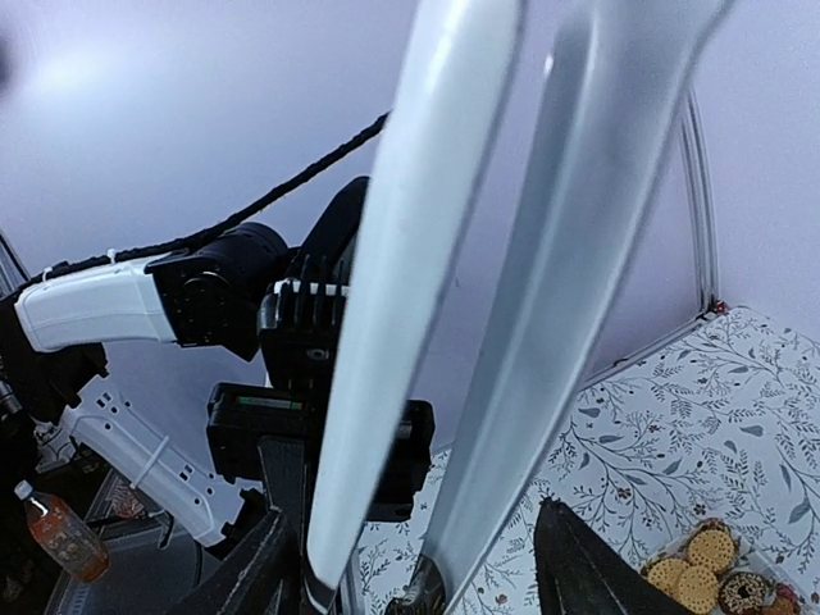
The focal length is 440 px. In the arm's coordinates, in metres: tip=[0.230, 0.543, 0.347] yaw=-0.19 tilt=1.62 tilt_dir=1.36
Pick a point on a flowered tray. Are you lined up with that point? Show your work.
Flowered tray: at (750, 560)
Where the gripper would land if lowered straight down: below the picture
Error right in the picture: about 0.214 m
Error up in the picture: about 0.092 m
Picture right, in the arm's axes = (cos(yaw), sin(yaw)) = (cos(-0.19), sin(-0.19)) = (0.982, -0.189)
Picture up, in the arm's axes = (-sin(yaw), cos(yaw)) = (0.189, 0.982)
Move = error right * picture right + error up * picture up = 0.214 * (0.982, -0.189) + 0.092 * (0.189, 0.982) = (0.228, 0.050) m
New position = tip + move = (0.230, 0.543) + (0.228, 0.050) = (0.458, 0.593) m
Distance to move = sqrt(0.228^2 + 0.050^2) = 0.233 m
Lined up (within 0.02 m)? 0.233 >= 0.02, so no
